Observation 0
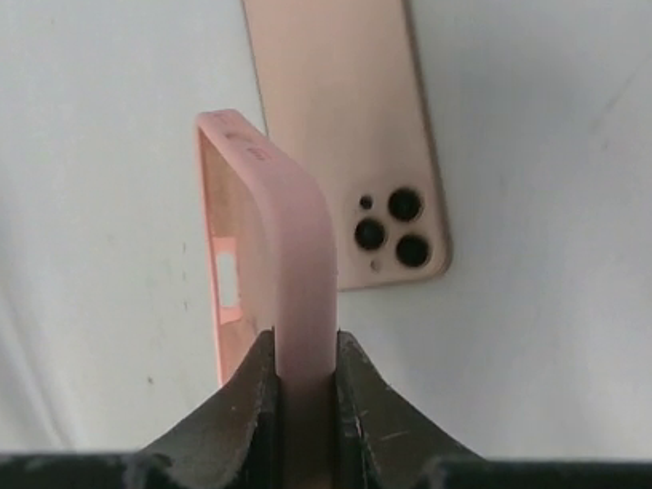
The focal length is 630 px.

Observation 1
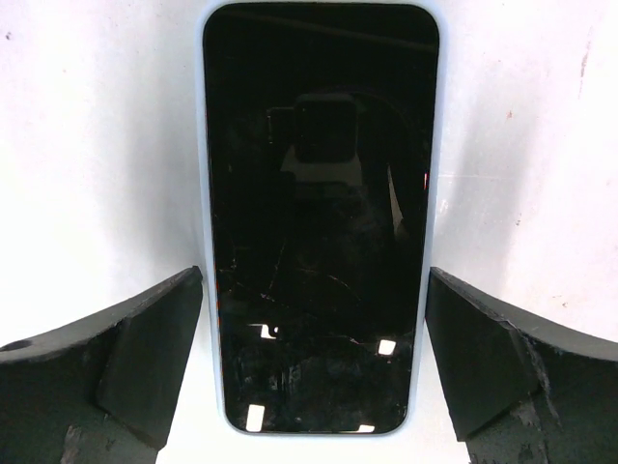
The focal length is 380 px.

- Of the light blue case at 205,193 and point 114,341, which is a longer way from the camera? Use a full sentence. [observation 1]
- Of the light blue case at 205,193 and point 114,341, the more remote from the camera is the light blue case at 205,193.
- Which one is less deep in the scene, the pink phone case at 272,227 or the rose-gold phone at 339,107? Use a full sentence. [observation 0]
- Between the rose-gold phone at 339,107 and the pink phone case at 272,227, the nearer to the camera turns out to be the pink phone case.
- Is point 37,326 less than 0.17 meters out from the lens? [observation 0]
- No
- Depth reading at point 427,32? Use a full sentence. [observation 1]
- The range from the camera to point 427,32 is 0.12 meters.
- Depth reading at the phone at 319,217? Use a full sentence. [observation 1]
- From the lens, the phone at 319,217 is about 0.13 meters away.
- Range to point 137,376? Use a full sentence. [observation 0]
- In camera coordinates, point 137,376 has a depth of 0.36 meters.
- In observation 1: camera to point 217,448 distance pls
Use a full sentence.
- In camera coordinates, point 217,448 has a depth of 0.17 meters.
